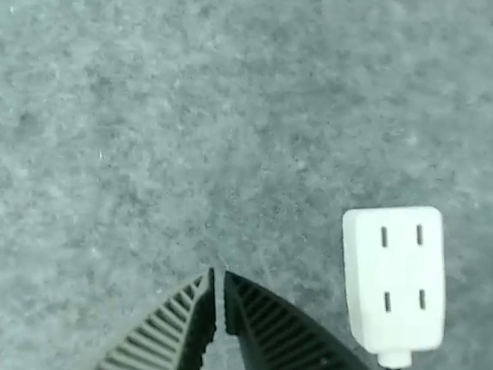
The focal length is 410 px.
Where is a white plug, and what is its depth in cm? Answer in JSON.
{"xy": [392, 245], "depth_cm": 13.7}
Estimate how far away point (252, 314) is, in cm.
10.8
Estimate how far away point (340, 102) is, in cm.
16.3
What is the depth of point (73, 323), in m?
0.148
